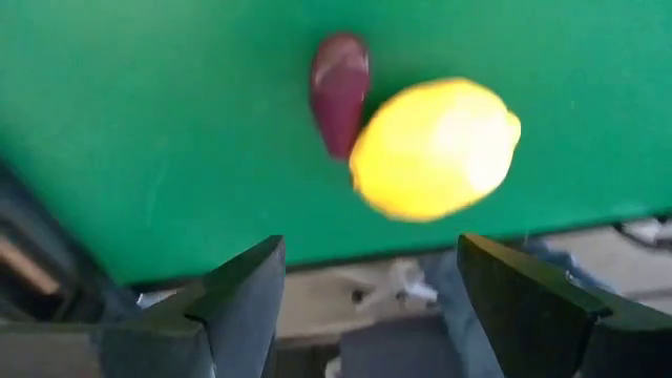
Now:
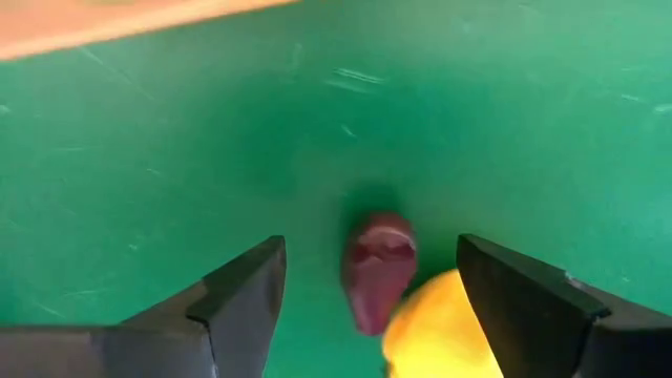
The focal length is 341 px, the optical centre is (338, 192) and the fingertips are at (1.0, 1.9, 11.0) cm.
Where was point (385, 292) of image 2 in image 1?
[346, 105]
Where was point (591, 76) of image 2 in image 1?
out of view
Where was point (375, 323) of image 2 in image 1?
[341, 142]
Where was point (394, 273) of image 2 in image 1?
[352, 85]
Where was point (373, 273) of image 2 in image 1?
[331, 87]
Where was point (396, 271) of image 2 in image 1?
[354, 83]
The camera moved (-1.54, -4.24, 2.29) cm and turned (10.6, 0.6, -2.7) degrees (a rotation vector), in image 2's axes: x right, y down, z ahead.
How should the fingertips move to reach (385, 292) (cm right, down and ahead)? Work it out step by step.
In image 1: (346, 105)
Lens distortion: small
With the camera's turn undone = (346, 105) rotated by (-10.6, -0.6, 2.7) degrees = (345, 170)
Parallax in y = 170 - 292 = -122 px
Pixels from centre = 170 - 192 = -22 px
Depth = (focal length × move down - pixels from centre × move ahead) / parallax = (341 × (-4.24) - (-22) × 2.29) / (-122) = (-1445.84 - (-50.38)) / (-122) = -1395.46 / (-122) = 11.4 cm
Right of the camera = (x - centre x) × depth / focal length = (385 - 338) × 11.4 / 341 = 1.6 cm
Down from the camera = (y - centre y) × depth / focal length = (292 - 192) × 11.4 / 341 = 3.3 cm
Offset = (right, down, depth) - fingertips = (1.6, 3.3, 11.4) - (1.0, 1.9, 11.0) = (0.6, 1.4, 0.4) cm
Between the fingers? maybe
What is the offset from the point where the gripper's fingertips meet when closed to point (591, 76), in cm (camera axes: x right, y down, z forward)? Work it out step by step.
In image 1: out of view, so can't triangulate
Depth ≈ 10.8 cm
Right of the camera = (x - centre x) × depth / focal length = (591 - 338) × 10.8 / 341 = 8.0 cm
Down from the camera = (y - centre y) × depth / focal length = (76 - 192) × 10.8 / 341 = -3.7 cm
Offset = (right, down, depth) - fingertips = (8.0, -3.7, 10.8) - (1.0, 1.9, 11.0) = (7.0, -5.6, -0.2) cm
Between the fingers? no
